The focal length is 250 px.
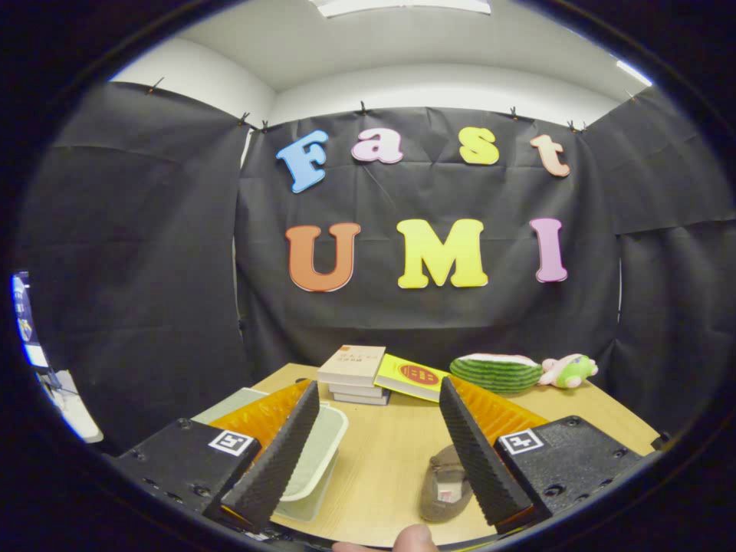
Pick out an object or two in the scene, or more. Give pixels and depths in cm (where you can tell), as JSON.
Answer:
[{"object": "yellow book", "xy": [411, 376], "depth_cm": 66.0}, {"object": "pale storage box", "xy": [317, 451]}, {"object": "plush toy", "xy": [569, 370], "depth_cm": 52.1}, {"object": "brown shoe", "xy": [442, 484]}, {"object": "watermelon toy", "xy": [497, 373], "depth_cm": 61.2}]

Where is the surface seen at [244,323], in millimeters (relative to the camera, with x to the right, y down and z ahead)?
(-609, 266, 1082)

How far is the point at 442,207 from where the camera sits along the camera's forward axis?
966 mm

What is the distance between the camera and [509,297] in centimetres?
87.7

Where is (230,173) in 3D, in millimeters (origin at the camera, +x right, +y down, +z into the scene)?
(-673, -569, 961)

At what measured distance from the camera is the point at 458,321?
2.989 feet

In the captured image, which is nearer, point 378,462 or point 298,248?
point 378,462

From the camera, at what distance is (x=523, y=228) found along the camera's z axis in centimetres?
88.1

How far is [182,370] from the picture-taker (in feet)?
2.448

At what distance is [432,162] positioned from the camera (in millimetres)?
978

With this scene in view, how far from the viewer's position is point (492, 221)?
92.1 cm

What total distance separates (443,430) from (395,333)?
0.506m

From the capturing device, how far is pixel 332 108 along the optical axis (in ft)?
3.676

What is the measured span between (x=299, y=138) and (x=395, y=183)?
0.616m

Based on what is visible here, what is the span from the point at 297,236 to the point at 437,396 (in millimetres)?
893

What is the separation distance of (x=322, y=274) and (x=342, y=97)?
1260 mm

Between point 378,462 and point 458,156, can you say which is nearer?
point 378,462
